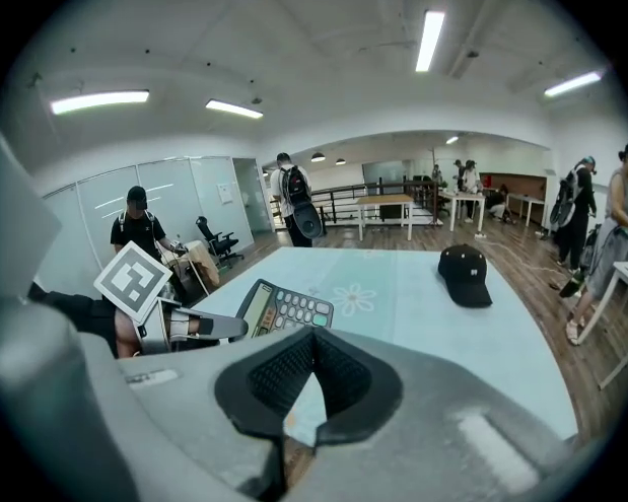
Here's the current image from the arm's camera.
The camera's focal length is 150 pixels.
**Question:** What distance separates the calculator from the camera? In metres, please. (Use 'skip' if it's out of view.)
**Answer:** 0.24 m from the camera.

